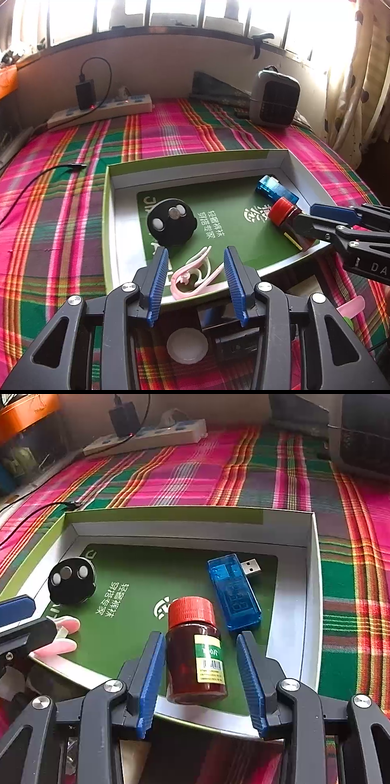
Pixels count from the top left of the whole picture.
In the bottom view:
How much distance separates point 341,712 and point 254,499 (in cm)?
21.6

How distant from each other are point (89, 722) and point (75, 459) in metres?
0.594

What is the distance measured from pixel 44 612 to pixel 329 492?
1.026ft

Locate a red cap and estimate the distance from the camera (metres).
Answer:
(191, 612), 0.121 metres

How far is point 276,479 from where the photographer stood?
253 millimetres

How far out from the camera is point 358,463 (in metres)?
0.222

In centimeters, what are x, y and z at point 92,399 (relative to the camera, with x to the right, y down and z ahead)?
(-25.2, -45.3, 42.3)

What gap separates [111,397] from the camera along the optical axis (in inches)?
16.30

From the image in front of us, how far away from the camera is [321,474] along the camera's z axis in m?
0.250

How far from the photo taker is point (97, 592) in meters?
0.195

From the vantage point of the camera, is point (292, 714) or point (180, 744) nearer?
point (292, 714)

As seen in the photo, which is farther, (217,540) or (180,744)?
(217,540)

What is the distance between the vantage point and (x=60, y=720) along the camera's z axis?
64mm

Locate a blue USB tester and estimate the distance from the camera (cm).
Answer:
(234, 595), 15.1 cm

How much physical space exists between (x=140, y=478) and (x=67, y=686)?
0.276 m

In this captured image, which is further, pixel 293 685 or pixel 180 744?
pixel 180 744

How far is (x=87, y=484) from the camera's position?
0.349m

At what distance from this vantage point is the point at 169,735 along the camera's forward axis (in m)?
0.123

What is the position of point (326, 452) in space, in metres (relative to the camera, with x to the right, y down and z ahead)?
(0.197, -0.202, 0.287)
